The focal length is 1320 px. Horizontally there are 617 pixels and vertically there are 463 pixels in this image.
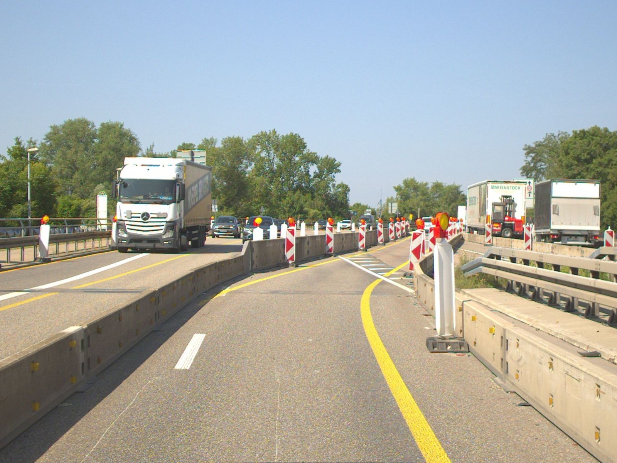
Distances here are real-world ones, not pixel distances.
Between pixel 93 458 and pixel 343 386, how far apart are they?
3.93 meters

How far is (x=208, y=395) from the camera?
36.2 ft

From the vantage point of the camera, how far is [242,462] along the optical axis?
8202 millimetres

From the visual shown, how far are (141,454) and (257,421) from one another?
1.50 meters

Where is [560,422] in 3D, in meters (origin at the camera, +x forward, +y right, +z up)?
(9.58, 1.82, -1.37)

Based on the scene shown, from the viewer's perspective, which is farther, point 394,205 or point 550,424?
point 394,205

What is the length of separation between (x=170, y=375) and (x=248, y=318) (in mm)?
6633

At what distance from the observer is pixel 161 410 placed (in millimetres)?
10151

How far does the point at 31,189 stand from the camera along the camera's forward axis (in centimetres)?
6536

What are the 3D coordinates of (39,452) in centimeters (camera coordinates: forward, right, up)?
(842, -171, -139)

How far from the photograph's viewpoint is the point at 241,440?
28.9 feet

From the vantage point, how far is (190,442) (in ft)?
28.7

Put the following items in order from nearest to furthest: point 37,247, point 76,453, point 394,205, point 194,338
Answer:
point 76,453
point 194,338
point 37,247
point 394,205

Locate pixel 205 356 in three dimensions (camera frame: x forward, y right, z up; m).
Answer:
(14.10, -1.10, -1.33)

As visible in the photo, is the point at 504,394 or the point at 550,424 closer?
the point at 550,424

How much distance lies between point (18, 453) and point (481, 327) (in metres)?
7.24

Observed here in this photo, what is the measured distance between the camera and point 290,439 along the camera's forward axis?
29.4ft

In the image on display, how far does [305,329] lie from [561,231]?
46388mm

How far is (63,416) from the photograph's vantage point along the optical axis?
983 centimetres

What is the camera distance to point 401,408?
10.4 m

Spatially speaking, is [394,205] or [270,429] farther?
[394,205]

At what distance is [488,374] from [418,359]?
54.9 inches

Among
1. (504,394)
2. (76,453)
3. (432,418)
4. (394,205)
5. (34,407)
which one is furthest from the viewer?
(394,205)
